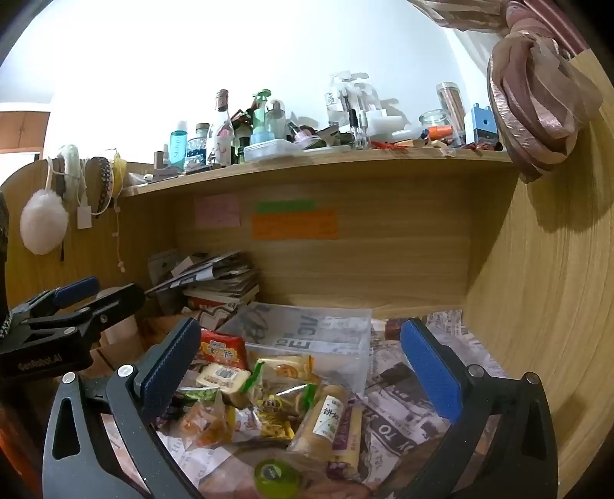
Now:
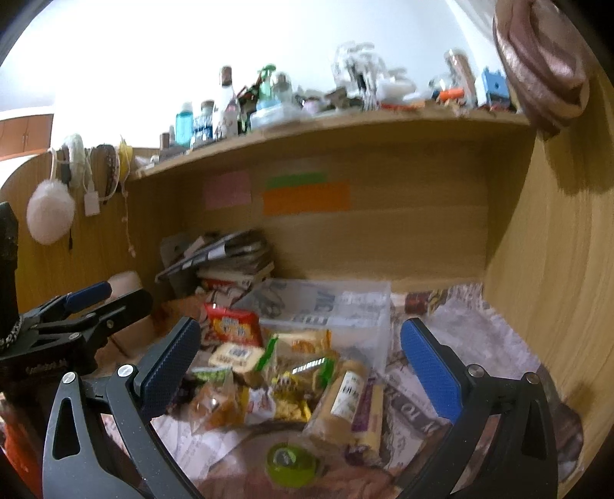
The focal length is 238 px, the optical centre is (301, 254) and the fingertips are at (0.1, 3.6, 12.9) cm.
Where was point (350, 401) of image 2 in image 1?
[330, 422]
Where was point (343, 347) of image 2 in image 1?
[324, 371]
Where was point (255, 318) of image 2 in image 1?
[241, 342]
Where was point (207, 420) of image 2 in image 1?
[198, 437]
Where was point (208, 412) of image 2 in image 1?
[199, 430]
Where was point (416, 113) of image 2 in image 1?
[405, 152]
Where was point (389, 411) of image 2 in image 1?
[367, 431]
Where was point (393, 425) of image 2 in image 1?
[371, 444]
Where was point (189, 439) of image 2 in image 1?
[179, 454]
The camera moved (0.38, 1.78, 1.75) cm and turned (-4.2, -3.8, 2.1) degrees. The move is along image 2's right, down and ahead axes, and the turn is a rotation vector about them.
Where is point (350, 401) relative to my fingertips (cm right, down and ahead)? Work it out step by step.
In image 1: (330, 422)
Lens distortion: too large to triangulate
Depth by eye ~ 19.5 cm
Right of the camera ~ 4.7 cm
Down from the camera ~ 14.3 cm
From the fingertips = (right, down, depth) - fingertips = (4.7, 14.3, 19.5) - (0.1, 3.6, 12.9) = (4.6, 10.7, 6.6) cm
Between the fingers? no
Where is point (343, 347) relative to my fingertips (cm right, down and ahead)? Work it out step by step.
In image 1: (324, 371)
Lens distortion: small
Without the rotation = (324, 371) rotated by (4.2, 3.8, -2.1) degrees = (343, 350)
Disparity in y = 350 - 347 = 3 px, too small to triangulate
Depth by eye ~ 30.4 cm
Right of the camera ~ 5.7 cm
Down from the camera ~ 12.7 cm
From the fingertips = (right, down, depth) - fingertips = (5.7, 12.7, 30.4) - (0.1, 3.6, 12.9) = (5.6, 9.1, 17.5) cm
Between the fingers? no
